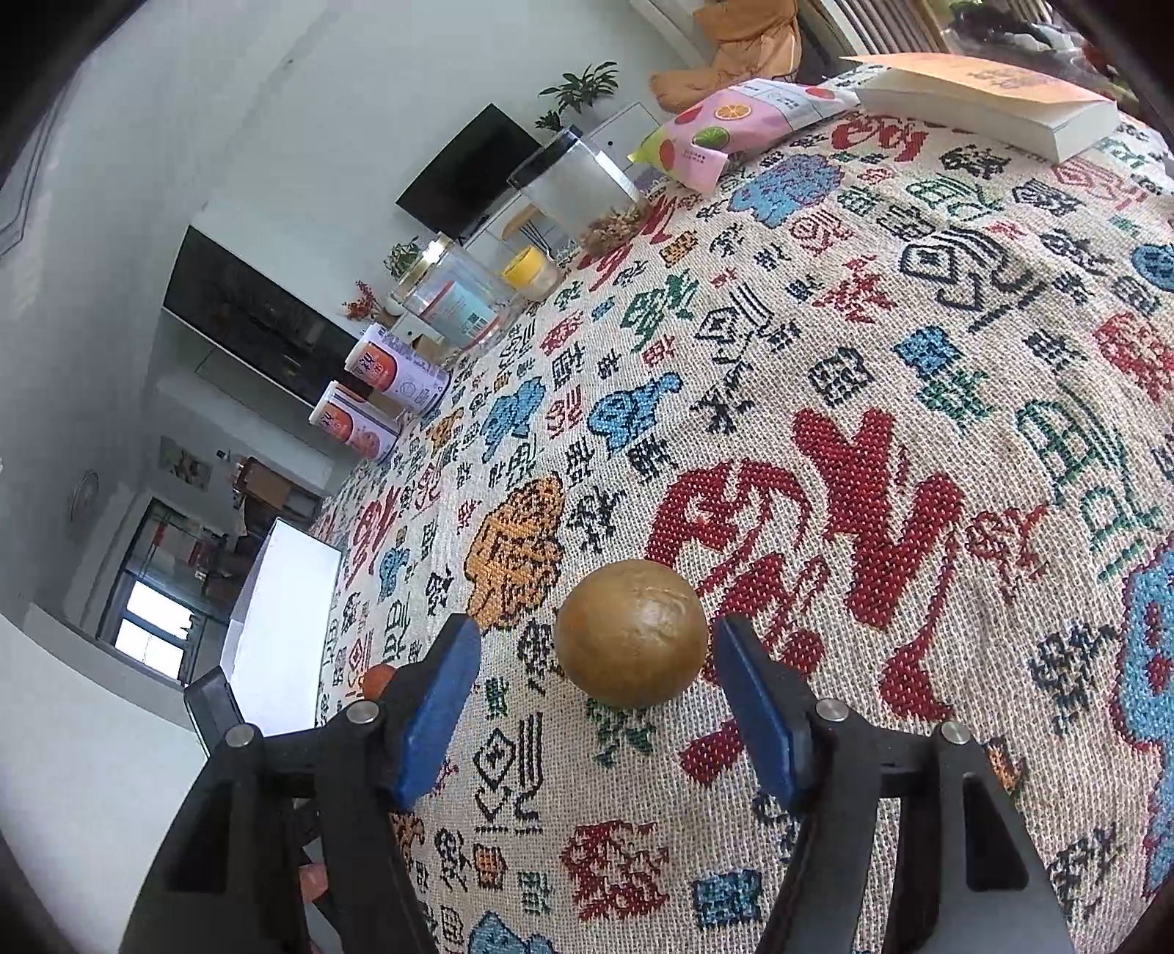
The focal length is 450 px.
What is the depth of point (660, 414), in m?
0.217
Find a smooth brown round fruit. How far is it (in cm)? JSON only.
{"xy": [629, 630], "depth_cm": 12.3}
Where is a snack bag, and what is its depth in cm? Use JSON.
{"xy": [687, 160], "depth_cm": 27.9}
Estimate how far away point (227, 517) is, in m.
3.854
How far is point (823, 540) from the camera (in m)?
0.133
